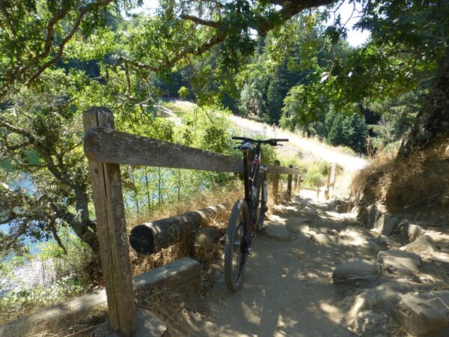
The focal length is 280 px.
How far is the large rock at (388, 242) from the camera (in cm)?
396.3
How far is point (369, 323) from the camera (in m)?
2.27
